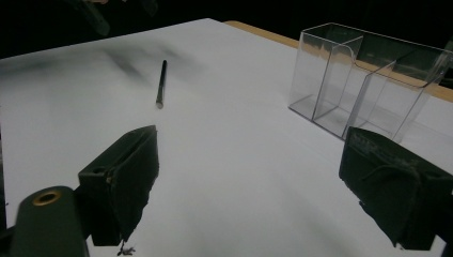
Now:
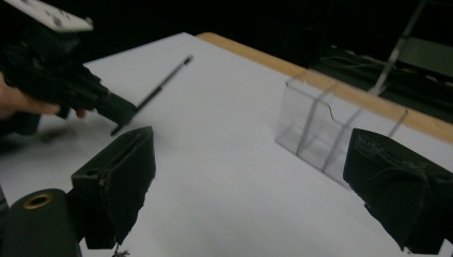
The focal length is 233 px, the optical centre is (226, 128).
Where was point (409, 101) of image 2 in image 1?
out of view
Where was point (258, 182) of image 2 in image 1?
[263, 144]
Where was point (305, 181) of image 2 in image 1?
[318, 148]
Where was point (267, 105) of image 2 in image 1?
[285, 78]
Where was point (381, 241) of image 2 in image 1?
hidden
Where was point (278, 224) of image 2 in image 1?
[280, 186]
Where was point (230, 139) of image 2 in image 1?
[238, 104]
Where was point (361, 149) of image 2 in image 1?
on the gripper
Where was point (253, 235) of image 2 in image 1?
[249, 193]
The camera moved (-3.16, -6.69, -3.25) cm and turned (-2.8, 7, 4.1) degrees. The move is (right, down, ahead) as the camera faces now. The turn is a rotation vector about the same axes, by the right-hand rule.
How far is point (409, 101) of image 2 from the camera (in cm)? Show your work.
Same point in image 1: out of view, so can't triangulate
Depth by eye ≈ 154.6 cm
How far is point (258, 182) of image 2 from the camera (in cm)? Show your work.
Same point in image 1: (263, 144)
Lens distortion: small
Without the rotation = (263, 144) rotated by (2.8, -7, -4.1) degrees = (235, 131)
Shift in y = 131 − 182 = -51 px
Pixels from centre = 131 − 128 = 3 px
Depth = (focal length × move down − pixels from centre × move ahead) ÷ shift = (233 × (-6.69) − 3 × (-3.25)) ÷ (-51) = (-1558.77 − (-9.75)) ÷ (-51) = -1549.02 ÷ (-51) = 30.4 cm
